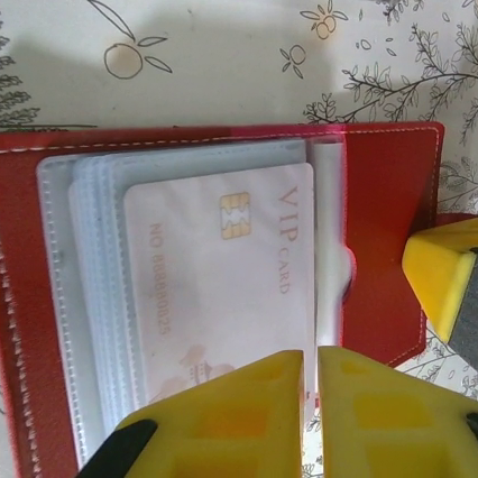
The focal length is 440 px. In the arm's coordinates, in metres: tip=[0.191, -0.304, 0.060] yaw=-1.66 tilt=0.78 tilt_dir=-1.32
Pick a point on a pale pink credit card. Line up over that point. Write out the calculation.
Pale pink credit card: pixel (221, 266)
Spot straight below the gripper: (231, 321)
Gap right in the picture ≈ -0.002 m
Gap up in the picture ≈ 0.016 m
Picture right, in the arm's axes = (cos(yaw), sin(yaw)) = (cos(-1.66), sin(-1.66)) = (-0.089, -0.996)
Picture up, in the arm's axes = (-sin(yaw), cos(yaw)) = (0.996, -0.089)
Move = gap right * picture right + gap up * picture up = -0.002 * (-0.089, -0.996) + 0.016 * (0.996, -0.089) = (0.016, 0.001) m
Goal = tip + move = (0.191, -0.304) + (0.016, 0.001) = (0.207, -0.303) m
Distance to move = sqrt(0.016^2 + 0.001^2) = 0.016 m
Lined up before moving (within 0.02 m)? 0.016 < 0.02, so yes
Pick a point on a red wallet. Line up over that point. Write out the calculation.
Red wallet: pixel (384, 220)
Spot straight below the gripper: (231, 321)
Gap right in the picture ≈ 0.073 m
Gap up in the picture ≈ 0.014 m
Picture right, in the arm's axes = (cos(yaw), sin(yaw)) = (cos(-1.66), sin(-1.66)) = (-0.089, -0.996)
Picture up, in the arm's axes = (-sin(yaw), cos(yaw)) = (0.996, -0.089)
Move = gap right * picture right + gap up * picture up = 0.073 * (-0.089, -0.996) + 0.014 * (0.996, -0.089) = (0.007, -0.074) m
Goal = tip + move = (0.191, -0.304) + (0.007, -0.074) = (0.198, -0.378) m
Distance to move = sqrt(0.007^2 + (-0.074)^2) = 0.074 m
Lined up before moving (within 0.02 m)? 0.074 >= 0.02, so no
